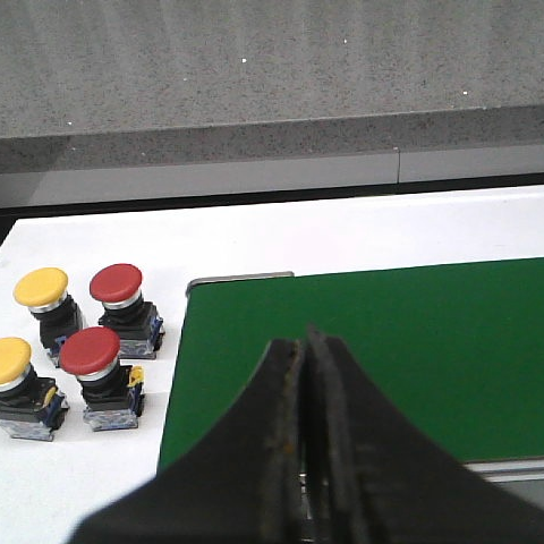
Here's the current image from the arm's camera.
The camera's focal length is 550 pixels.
### What's the minimum gripper opening that fits around the red button at (116,282)?
A: 2.6 inches
B: 1.4 inches
B

### What is the Euclidean distance between the yellow button at (0,362) and the green conveyor belt at (526,357)?
A: 3.7 inches
B: 5.6 inches
C: 12.9 inches
D: 8.5 inches
C

### Find the distance between the green conveyor belt and the camera.
A: 7.5 inches
B: 13.3 inches
B

